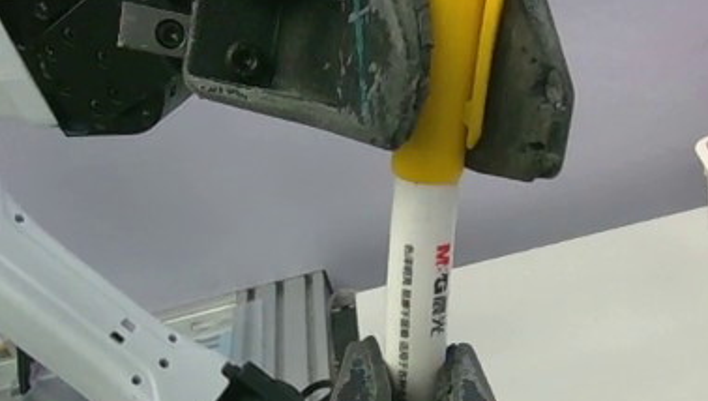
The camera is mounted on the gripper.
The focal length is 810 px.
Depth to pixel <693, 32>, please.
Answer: 71.2cm, roughly.
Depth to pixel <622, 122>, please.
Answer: 75.4cm, roughly.
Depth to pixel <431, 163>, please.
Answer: 11.2cm, roughly.
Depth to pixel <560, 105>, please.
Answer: 10.5cm, roughly.
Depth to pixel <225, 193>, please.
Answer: 77.1cm, roughly.
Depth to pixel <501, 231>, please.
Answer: 81.1cm, roughly.
